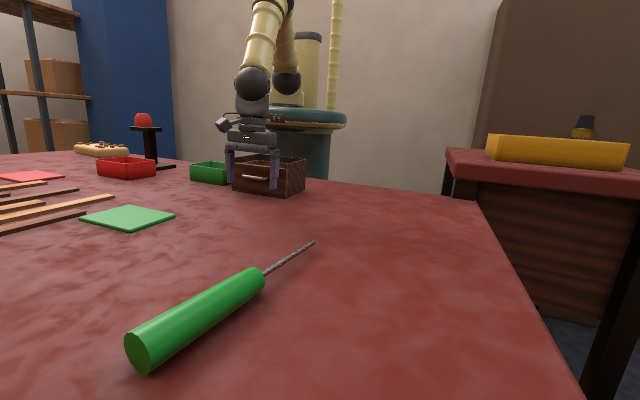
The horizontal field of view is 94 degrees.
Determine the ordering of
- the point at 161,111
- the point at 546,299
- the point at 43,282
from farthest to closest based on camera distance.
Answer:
the point at 161,111 → the point at 546,299 → the point at 43,282

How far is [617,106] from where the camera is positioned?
4.129ft

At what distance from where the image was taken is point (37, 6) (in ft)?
5.656

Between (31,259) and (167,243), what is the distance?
161mm

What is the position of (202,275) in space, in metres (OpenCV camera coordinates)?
(-0.151, 0.097, 0.383)

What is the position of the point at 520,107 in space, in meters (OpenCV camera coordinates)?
(0.929, -0.429, 1.377)

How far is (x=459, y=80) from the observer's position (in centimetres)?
169.5

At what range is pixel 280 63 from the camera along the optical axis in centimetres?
102.9

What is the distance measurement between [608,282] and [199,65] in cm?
257.8

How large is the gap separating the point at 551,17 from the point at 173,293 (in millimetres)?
1726

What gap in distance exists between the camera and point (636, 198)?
0.730 meters

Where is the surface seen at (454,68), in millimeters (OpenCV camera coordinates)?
(765, -748, 1690)

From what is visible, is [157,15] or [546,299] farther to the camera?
[157,15]

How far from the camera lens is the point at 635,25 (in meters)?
1.185

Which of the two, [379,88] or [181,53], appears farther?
[181,53]

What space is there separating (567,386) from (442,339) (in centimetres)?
9.9

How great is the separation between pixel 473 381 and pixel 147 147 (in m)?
1.087

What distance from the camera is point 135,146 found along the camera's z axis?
7.017ft

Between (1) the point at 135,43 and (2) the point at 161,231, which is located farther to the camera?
(1) the point at 135,43

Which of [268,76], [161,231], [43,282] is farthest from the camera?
[268,76]

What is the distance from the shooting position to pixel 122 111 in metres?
2.013

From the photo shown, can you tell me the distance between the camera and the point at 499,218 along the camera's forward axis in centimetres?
90.7

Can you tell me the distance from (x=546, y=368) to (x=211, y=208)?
59.9cm
